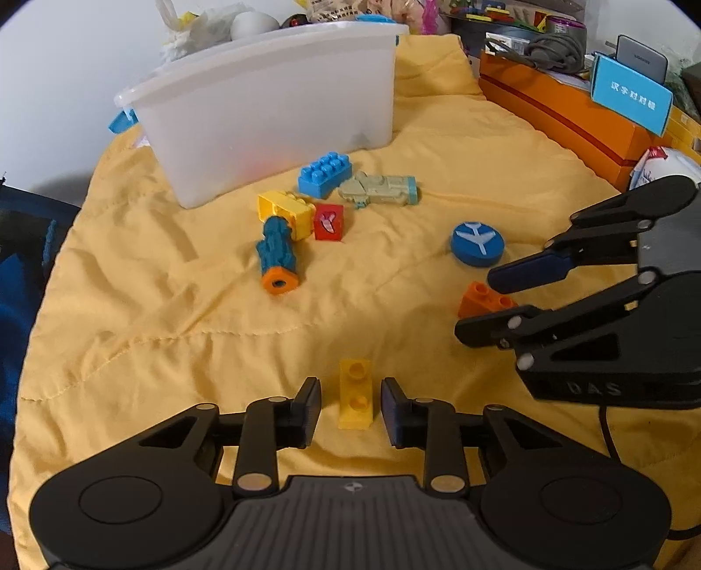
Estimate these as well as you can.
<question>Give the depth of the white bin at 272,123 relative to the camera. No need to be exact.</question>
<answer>26 cm.</answer>
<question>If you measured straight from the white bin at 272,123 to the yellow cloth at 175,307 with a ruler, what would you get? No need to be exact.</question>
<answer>18 cm.</answer>
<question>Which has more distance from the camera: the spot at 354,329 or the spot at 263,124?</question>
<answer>The spot at 263,124.</answer>
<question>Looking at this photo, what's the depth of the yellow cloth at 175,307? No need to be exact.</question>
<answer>20 cm.</answer>
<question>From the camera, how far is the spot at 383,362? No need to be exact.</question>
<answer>18 cm.</answer>
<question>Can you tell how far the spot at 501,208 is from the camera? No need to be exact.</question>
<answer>25 cm.</answer>
